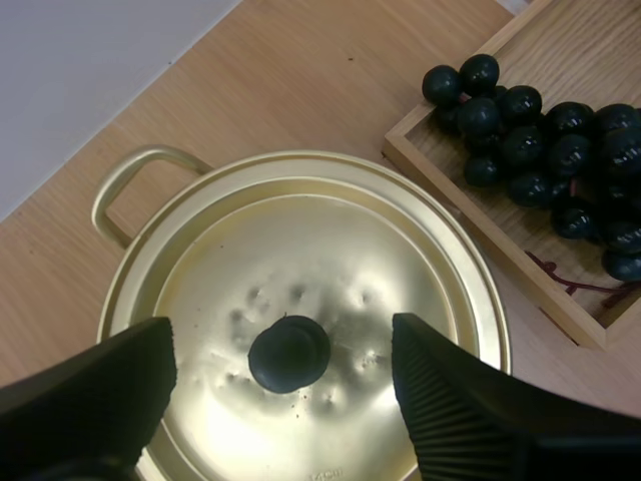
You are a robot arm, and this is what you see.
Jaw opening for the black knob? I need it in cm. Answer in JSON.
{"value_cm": 3.2}

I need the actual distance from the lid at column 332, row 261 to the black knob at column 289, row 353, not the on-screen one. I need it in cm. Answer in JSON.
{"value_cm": 4.7}

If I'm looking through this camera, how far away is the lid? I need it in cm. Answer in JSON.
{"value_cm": 16.7}

